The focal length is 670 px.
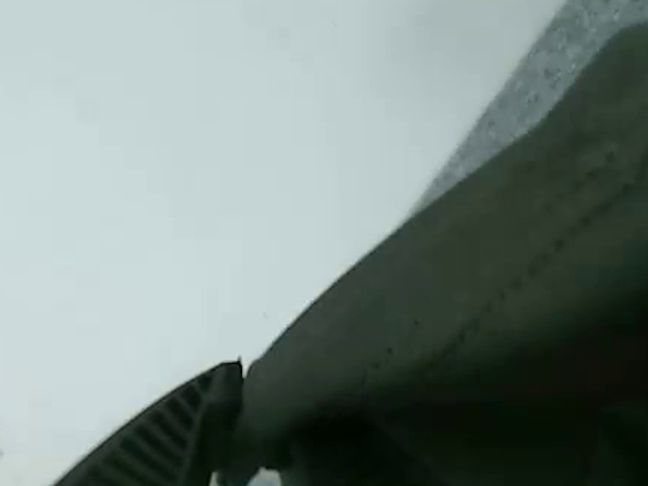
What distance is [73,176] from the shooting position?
0.453 metres

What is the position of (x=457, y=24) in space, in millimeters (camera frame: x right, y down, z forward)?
(99, -164, 518)

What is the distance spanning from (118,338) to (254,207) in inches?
5.69

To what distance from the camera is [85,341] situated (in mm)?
490

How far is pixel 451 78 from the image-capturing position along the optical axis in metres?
0.521

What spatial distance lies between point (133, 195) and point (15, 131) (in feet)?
0.284

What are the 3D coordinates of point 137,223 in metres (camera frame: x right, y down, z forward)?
(-0.136, -0.014, 0.482)

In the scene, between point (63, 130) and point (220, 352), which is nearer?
point (63, 130)

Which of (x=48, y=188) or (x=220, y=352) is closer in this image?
(x=48, y=188)

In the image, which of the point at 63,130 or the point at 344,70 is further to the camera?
the point at 344,70

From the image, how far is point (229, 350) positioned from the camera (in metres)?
0.547

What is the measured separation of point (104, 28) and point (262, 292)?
0.229m

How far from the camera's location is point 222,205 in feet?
1.660

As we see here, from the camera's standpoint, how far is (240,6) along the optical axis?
1.537ft

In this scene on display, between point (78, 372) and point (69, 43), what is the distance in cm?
23.6

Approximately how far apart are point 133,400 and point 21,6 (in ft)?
0.966

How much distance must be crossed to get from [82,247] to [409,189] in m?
0.249

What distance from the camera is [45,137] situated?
438mm

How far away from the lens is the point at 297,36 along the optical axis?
49.3 cm

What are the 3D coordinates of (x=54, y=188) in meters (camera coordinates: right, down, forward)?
(-0.184, -0.038, 0.450)

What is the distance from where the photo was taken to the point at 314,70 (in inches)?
19.93
